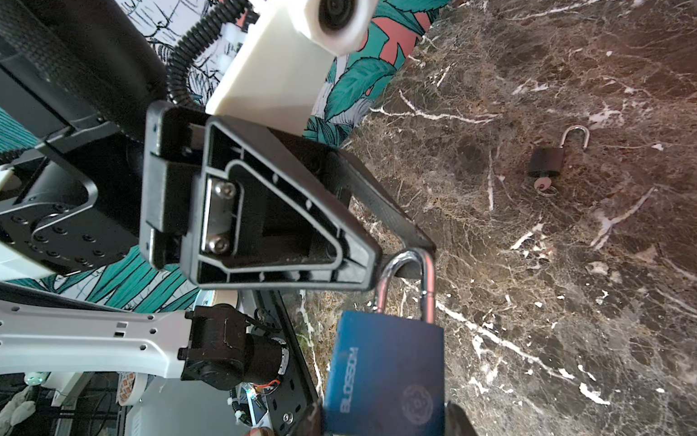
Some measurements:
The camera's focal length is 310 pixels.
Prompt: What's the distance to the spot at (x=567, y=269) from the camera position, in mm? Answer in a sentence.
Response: The camera is 269 millimetres from the spot at (x=567, y=269).

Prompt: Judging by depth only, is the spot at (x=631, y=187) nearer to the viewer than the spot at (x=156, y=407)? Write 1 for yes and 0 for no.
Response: 1

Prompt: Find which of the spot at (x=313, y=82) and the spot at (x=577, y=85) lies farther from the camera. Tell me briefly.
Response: The spot at (x=577, y=85).

